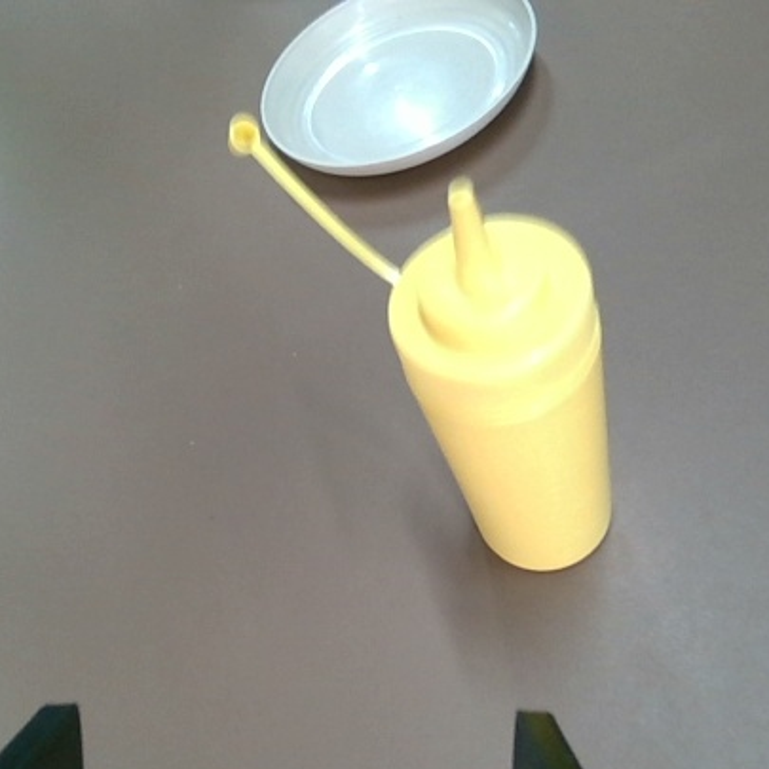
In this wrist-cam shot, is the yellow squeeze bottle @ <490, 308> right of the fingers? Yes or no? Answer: yes
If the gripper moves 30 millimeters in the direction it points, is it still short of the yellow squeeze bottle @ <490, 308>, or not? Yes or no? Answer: yes
